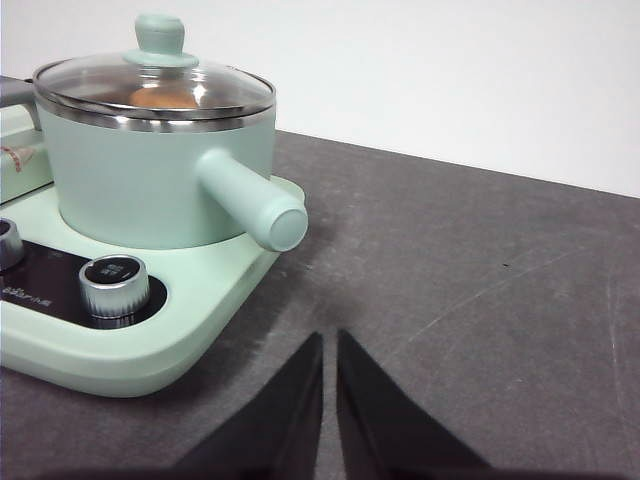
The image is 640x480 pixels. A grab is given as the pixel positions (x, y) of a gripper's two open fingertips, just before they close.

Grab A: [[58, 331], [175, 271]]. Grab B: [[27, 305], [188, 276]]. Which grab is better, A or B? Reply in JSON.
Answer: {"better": "B", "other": "blocked"}

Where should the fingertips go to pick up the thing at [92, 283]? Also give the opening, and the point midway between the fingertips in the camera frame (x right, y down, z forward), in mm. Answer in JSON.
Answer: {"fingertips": [[57, 302], [169, 286]], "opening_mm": 55, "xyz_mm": [-115, 30, 246]}

